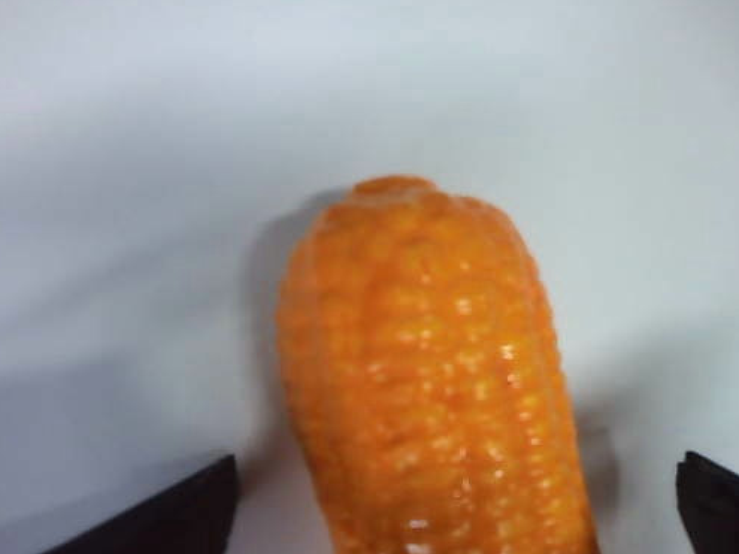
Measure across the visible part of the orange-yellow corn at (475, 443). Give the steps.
Real size ≈ 4.6 cm
Endpoints: (312, 479), (573, 422)
Size in the image = √((573 - 312)² + (479 - 422)²) = 267 px
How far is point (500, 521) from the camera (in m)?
0.11
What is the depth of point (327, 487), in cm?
11.2
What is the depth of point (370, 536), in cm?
10.8
